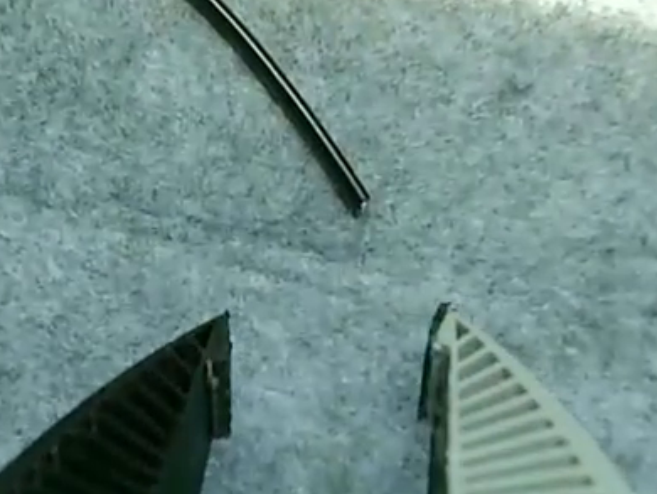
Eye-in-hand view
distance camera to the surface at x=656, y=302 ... 13.9 centimeters
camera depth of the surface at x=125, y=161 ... 14.3 centimeters
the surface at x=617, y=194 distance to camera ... 13.8 centimeters
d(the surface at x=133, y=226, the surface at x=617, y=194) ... 8.8 centimeters
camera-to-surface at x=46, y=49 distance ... 14.2 centimeters
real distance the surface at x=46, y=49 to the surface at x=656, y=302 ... 12.1 centimeters
